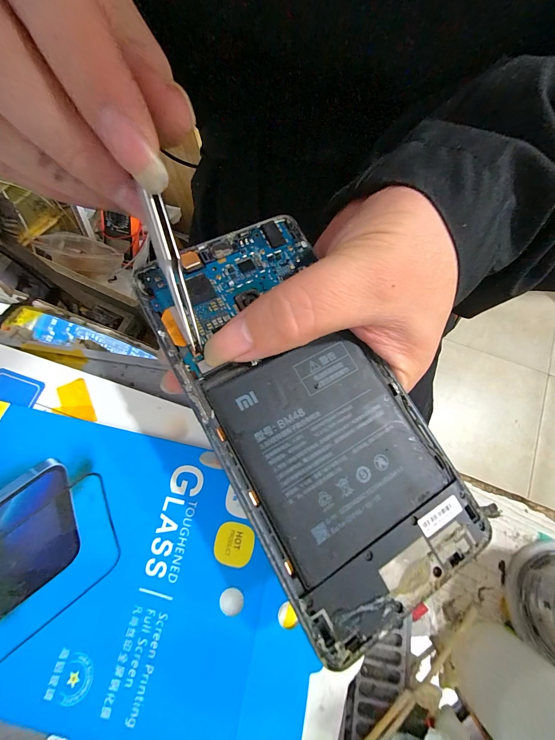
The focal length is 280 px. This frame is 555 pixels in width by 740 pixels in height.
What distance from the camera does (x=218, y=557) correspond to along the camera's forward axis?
0.12m

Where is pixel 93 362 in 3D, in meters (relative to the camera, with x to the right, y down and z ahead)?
(-0.106, -0.004, 0.160)

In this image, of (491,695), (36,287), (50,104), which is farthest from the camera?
(36,287)

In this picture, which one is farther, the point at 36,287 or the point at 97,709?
the point at 36,287

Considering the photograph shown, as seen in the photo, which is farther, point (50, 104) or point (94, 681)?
point (94, 681)

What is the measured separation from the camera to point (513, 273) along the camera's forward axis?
0.13 metres

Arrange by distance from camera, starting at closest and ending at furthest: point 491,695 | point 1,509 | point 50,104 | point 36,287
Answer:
point 50,104
point 491,695
point 1,509
point 36,287

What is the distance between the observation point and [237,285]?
0.381ft

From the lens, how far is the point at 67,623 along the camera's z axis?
0.12m

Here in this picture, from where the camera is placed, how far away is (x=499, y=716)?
97 millimetres

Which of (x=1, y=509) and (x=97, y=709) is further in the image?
(x=1, y=509)

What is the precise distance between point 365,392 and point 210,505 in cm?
8.6

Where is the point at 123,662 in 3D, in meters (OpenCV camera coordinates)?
(-0.063, 0.120, 0.114)

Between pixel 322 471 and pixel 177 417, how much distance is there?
0.08 meters

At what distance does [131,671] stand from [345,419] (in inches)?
5.30

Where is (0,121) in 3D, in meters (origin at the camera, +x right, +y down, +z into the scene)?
(-0.084, -0.075, 0.084)

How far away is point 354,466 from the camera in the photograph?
0.336 ft

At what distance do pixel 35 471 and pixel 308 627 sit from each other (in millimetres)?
140

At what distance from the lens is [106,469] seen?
5.30 inches

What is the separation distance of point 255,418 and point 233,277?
0.06 meters

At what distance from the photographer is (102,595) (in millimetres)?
122

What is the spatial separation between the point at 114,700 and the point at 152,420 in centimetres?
11.0

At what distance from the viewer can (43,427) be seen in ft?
0.47
